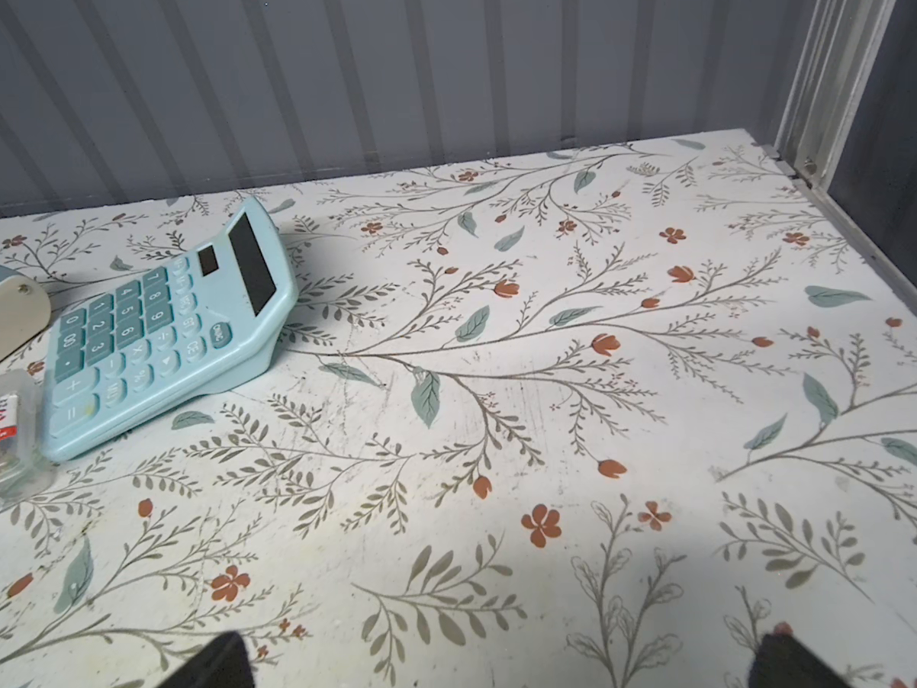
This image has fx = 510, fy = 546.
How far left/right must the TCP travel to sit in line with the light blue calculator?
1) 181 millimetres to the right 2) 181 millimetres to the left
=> 2
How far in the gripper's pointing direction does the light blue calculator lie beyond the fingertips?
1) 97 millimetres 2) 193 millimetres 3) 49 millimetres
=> 2
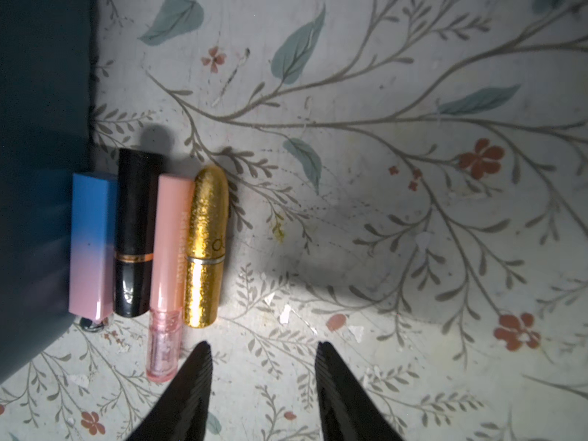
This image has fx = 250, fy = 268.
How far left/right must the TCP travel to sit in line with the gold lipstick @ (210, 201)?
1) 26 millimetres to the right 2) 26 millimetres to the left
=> 2
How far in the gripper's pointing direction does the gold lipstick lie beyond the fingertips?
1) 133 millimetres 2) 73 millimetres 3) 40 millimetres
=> 3
